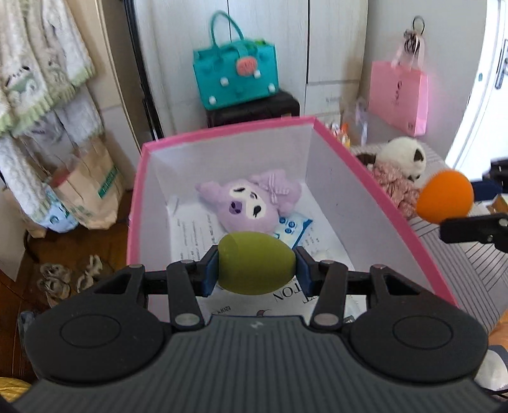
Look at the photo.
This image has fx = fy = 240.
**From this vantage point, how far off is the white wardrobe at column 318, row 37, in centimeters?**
88.5 cm

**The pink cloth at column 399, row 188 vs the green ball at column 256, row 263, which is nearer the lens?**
the green ball

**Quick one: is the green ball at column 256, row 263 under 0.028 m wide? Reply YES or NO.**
NO

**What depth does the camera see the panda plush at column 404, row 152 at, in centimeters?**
30.5 cm

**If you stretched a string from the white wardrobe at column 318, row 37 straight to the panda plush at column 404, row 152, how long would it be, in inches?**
34.6 in

